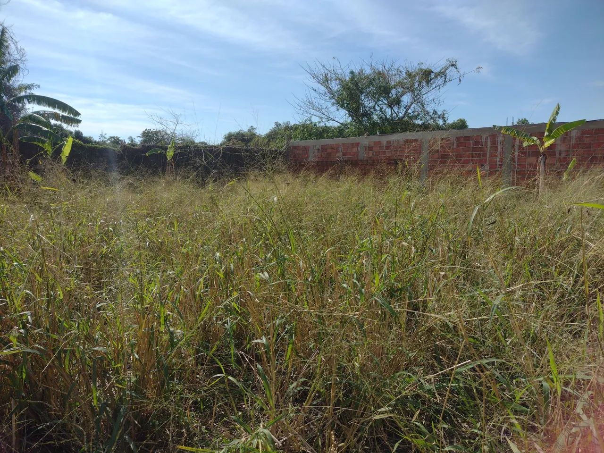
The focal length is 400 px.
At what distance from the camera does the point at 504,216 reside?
9.57ft

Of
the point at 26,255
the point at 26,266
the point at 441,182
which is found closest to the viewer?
the point at 26,266

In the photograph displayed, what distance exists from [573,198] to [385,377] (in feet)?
8.21

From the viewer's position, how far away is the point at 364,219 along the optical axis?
271cm

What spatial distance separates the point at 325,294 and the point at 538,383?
0.83m

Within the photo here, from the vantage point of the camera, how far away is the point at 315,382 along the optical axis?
148cm

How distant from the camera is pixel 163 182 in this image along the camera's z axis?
5.20m

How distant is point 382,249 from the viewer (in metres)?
2.14

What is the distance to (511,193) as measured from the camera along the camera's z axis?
367cm

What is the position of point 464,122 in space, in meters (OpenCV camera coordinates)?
(7.75, -4.96, 19.06)

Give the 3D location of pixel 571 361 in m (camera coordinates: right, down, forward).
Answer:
(0.91, 0.45, 1.35)

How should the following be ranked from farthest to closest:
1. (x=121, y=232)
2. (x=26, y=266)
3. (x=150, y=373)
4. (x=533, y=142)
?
(x=533, y=142), (x=121, y=232), (x=26, y=266), (x=150, y=373)

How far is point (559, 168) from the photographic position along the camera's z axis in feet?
19.9

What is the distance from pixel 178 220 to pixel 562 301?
2733 mm

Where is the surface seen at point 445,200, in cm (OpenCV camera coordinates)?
(113, -21, 315)

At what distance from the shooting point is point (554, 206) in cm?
293

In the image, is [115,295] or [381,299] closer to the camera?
[381,299]

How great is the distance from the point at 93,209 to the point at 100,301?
1.70 metres

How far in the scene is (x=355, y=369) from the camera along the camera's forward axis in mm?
1498

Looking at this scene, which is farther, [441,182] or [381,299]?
[441,182]

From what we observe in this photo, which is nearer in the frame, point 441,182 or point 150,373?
point 150,373

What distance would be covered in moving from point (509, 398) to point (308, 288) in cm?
87

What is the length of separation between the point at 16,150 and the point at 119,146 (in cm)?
359
